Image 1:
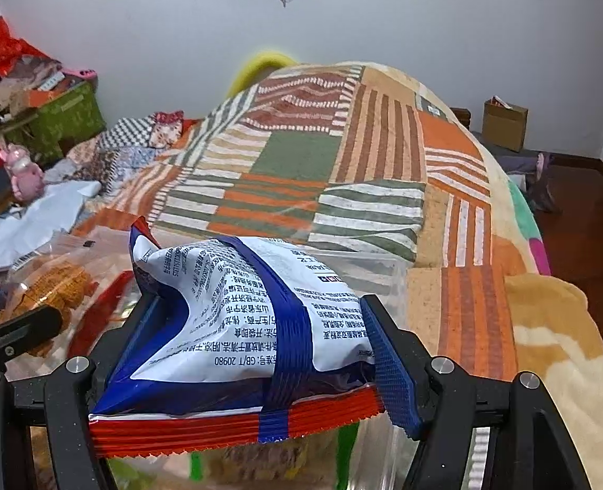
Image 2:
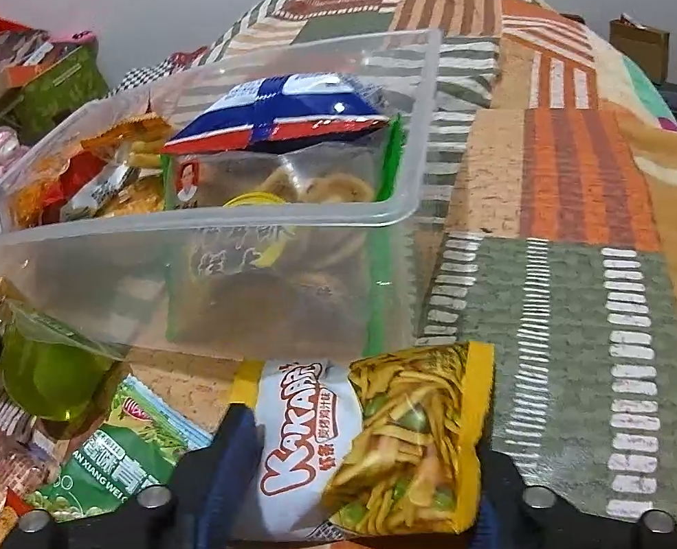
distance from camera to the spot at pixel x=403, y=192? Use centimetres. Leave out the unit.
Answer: 9.2
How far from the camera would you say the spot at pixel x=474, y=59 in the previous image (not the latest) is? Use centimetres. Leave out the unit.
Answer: 120.8
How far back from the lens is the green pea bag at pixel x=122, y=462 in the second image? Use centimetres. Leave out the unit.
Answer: 10.9
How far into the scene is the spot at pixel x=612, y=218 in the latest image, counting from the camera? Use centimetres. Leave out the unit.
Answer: 16.7
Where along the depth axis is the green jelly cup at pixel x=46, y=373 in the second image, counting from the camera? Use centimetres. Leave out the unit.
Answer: 13.2
